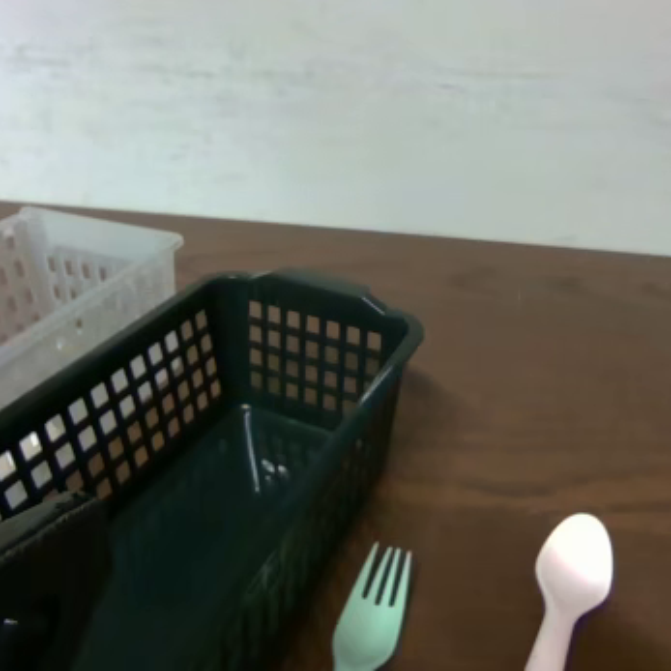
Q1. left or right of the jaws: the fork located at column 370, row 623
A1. Left.

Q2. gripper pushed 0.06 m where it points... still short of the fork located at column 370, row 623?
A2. Yes.

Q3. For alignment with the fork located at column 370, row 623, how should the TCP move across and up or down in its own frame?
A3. 0.012 m to the left; 0.155 m down.

